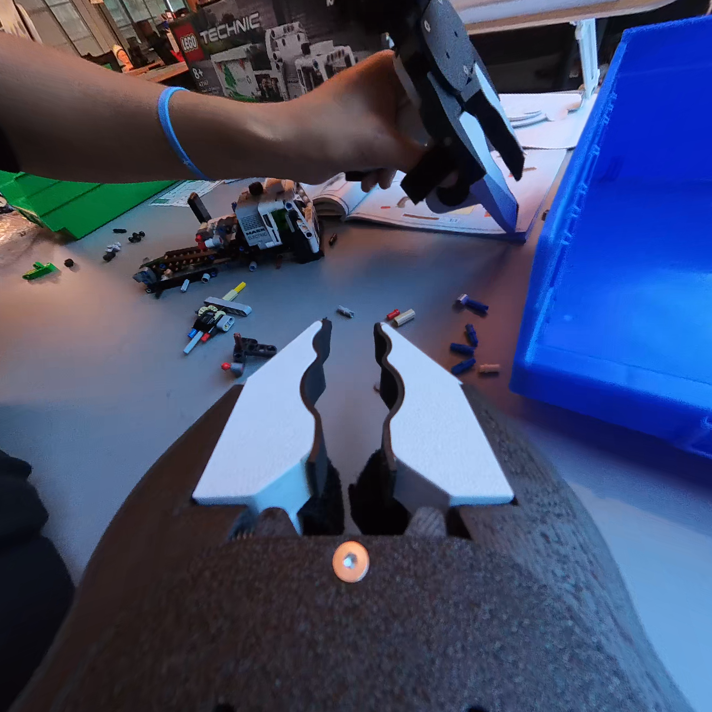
Prompt: In terms of distance from the camera, does the spot at pixel (158, 10) exceed the spot at pixel (421, 398)? Return a boolean.
Response: True

Prompt: Give me the depth of the spot at pixel (455, 20).
Response: 8.0 inches

Prompt: Does the spot at pixel (3, 179) lie farther from the camera than the spot at pixel (301, 524)? Return a boolean.
Response: True

Prompt: Which of these two is further from the camera: the spot at pixel (698, 682), the spot at pixel (455, 278)?
Response: The spot at pixel (455, 278)

Prompt: Estimate the real-world distance between the spot at pixel (301, 524) and the spot at pixel (421, 398).
Response: 4.4 inches

